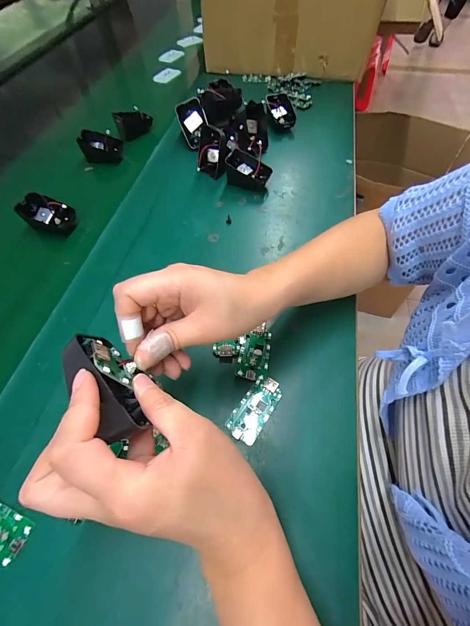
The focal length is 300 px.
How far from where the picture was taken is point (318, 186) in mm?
475

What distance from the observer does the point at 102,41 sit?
4.101 ft

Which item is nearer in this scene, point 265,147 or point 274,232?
point 274,232

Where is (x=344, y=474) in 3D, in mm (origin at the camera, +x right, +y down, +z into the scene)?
(98, 144, 264)

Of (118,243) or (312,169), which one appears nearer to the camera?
(118,243)

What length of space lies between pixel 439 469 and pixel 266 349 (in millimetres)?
169

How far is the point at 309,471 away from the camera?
264 mm

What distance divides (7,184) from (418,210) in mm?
853

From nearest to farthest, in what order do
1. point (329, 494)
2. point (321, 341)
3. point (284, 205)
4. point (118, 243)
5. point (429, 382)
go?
point (429, 382) < point (329, 494) < point (321, 341) < point (118, 243) < point (284, 205)

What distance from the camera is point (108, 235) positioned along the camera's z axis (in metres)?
0.412

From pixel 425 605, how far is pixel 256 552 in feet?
0.815

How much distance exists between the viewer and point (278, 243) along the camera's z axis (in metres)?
0.407

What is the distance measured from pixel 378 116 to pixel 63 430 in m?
1.194

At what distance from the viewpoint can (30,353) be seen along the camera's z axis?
320mm

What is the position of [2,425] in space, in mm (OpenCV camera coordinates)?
(-220, 107, 283)

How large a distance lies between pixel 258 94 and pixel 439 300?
640 mm

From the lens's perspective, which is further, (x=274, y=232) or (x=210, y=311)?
(x=274, y=232)

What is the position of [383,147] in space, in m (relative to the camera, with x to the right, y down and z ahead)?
(0.507, -0.566, 1.015)

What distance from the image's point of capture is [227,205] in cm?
44.8

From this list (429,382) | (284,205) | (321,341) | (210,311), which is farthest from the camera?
(284,205)

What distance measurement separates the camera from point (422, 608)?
271 mm

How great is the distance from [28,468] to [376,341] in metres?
1.147

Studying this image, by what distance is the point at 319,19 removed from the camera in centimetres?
58.6
